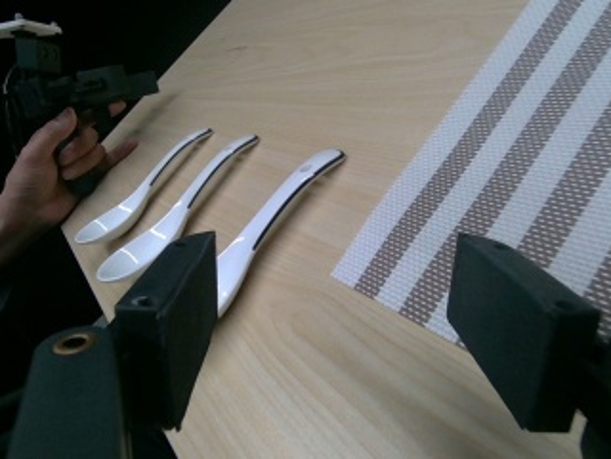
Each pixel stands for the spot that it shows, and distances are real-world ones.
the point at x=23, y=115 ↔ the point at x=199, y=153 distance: 19.5 cm
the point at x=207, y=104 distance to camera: 39.0 cm
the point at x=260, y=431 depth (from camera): 14.6 cm
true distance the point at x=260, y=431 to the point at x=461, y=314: 8.9 cm
